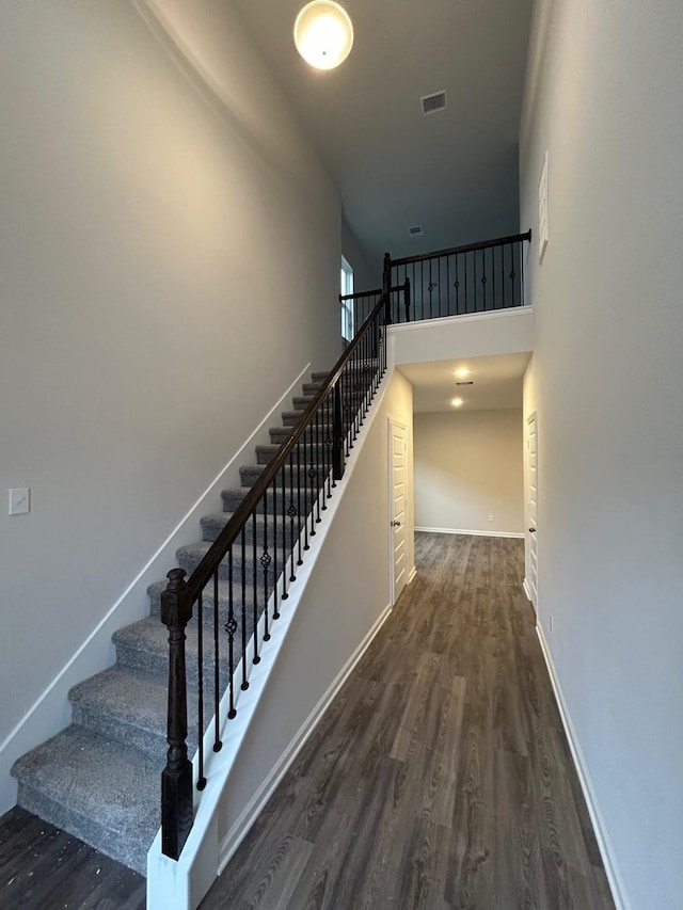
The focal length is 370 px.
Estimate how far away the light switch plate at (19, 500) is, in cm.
178.7
